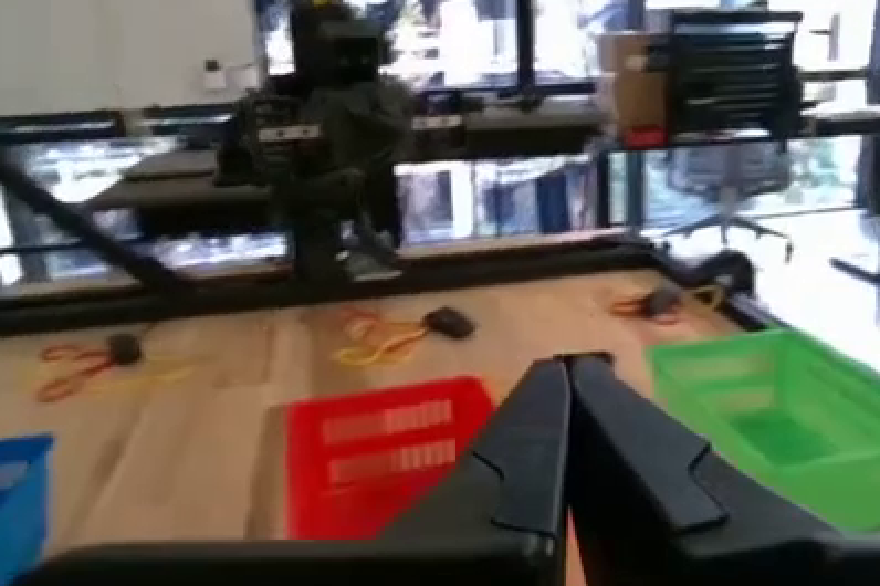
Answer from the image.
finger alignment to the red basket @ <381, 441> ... left by 8.3 cm, down by 18.9 cm
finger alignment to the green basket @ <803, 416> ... right by 18.4 cm, down by 20.1 cm
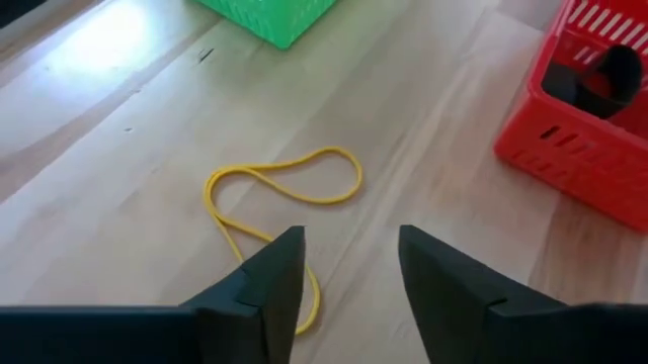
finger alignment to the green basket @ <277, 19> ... left by 3.5 cm, up by 7.8 cm
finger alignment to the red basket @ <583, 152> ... right by 9.6 cm, up by 2.2 cm
